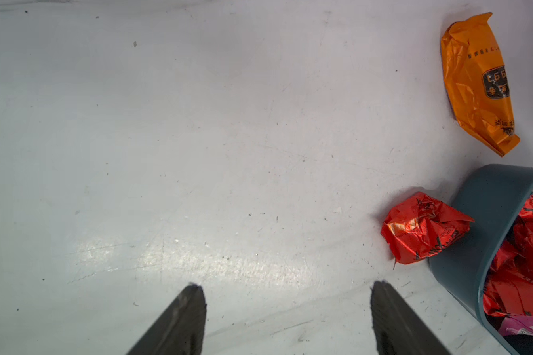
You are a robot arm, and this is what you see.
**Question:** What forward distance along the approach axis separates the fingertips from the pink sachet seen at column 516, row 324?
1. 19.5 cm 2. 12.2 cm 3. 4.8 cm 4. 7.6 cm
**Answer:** 2

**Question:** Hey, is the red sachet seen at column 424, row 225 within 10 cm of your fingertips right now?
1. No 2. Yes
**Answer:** 1

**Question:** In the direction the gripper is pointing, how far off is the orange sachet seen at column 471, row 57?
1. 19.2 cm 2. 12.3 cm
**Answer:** 1

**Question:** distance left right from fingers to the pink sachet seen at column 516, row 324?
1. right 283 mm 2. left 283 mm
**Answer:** 1

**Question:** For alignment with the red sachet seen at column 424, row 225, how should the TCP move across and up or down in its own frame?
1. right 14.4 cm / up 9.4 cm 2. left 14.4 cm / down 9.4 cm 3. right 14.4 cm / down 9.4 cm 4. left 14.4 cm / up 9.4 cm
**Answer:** 3

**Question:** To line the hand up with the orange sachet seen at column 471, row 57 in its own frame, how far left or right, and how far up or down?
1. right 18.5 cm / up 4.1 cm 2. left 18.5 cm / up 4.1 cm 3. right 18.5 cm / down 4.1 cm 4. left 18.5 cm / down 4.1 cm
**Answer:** 1

